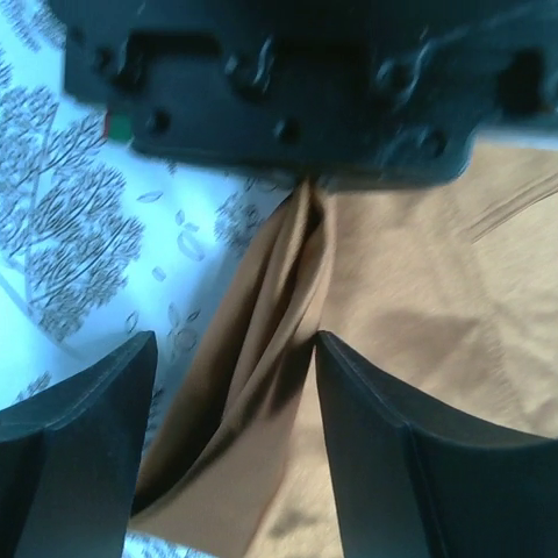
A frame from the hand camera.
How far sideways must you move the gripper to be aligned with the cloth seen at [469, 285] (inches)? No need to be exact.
About 4 inches to the right.
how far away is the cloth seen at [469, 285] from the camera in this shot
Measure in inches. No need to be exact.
7 inches or so.
